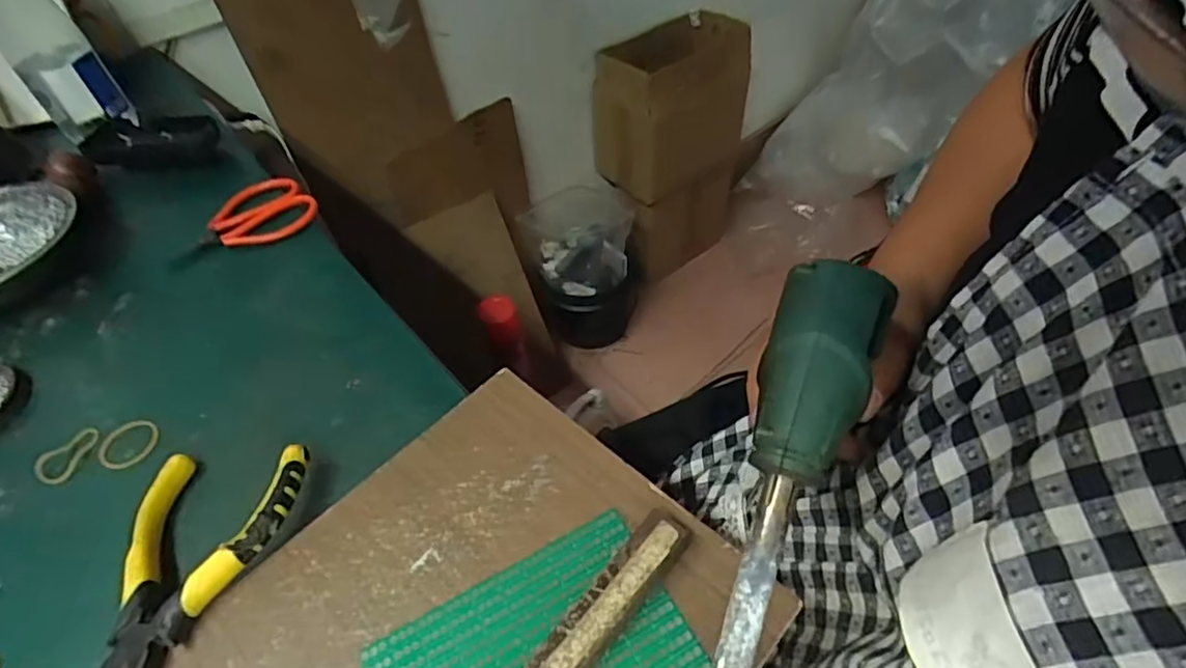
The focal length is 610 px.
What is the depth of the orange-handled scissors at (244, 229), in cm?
47.5
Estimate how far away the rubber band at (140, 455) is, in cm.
35.4
